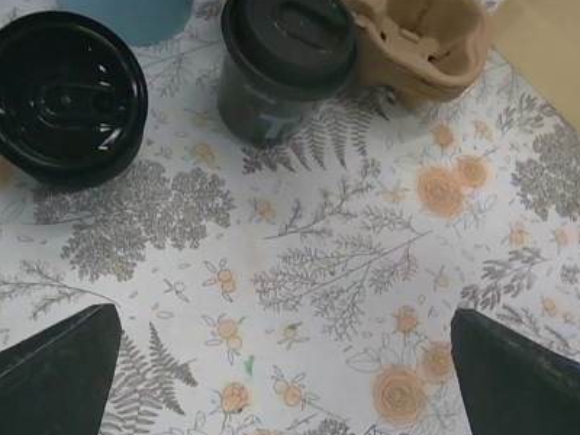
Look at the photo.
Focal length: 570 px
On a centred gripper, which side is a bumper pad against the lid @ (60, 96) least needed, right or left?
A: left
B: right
B
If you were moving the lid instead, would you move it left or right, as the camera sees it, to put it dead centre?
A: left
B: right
B
